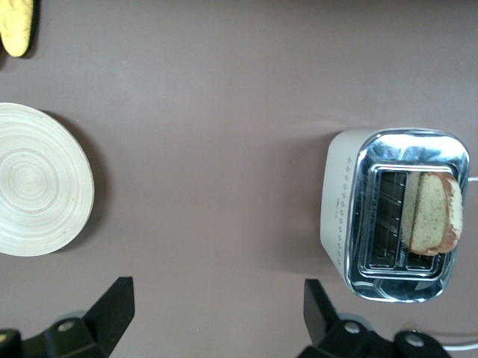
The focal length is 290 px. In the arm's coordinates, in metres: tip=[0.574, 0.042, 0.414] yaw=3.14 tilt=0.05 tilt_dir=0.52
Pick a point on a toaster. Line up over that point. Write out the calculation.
Toaster: at (370, 163)
Where the gripper would land: (242, 180)
Gap right in the image: about 0.175 m
Gap up in the image: about 0.048 m
Image right, in the arm's axes = (cos(yaw), sin(yaw)) = (cos(3.14), sin(3.14)) = (-1.000, 0.002)
Image up, in the arm's axes = (-sin(yaw), cos(yaw)) = (-0.002, -1.000)
Move = gap right * image right + gap up * image up = 0.175 * (-1.000, 0.002) + 0.048 * (-0.002, -1.000) = (-0.175, -0.048) m
New position = tip + move = (0.574, 0.042) + (-0.175, -0.048) = (0.399, -0.006) m
Length of the move = sqrt((-0.175)^2 + (-0.048)^2) = 0.181 m
Already lined up (within 0.02 m)? 0.181 >= 0.02, so no
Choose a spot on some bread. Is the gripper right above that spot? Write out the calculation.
Bread: at (432, 212)
Where the gripper would land: (242, 180)
Gap right in the image: about 0.245 m
Gap up in the image: about -0.013 m
Image right, in the arm's axes = (cos(yaw), sin(yaw)) = (cos(3.14), sin(3.14)) = (-1.000, 0.002)
Image up, in the arm's axes = (-sin(yaw), cos(yaw)) = (-0.002, -1.000)
Move = gap right * image right + gap up * image up = 0.245 * (-1.000, 0.002) + (-0.013) * (-0.002, -1.000) = (-0.245, 0.013) m
New position = tip + move = (0.574, 0.042) + (-0.245, 0.013) = (0.329, 0.055) m
Length of the move = sqrt((-0.245)^2 + 0.013^2) = 0.245 m
Lined up (within 0.02 m)? 0.245 >= 0.02, so no
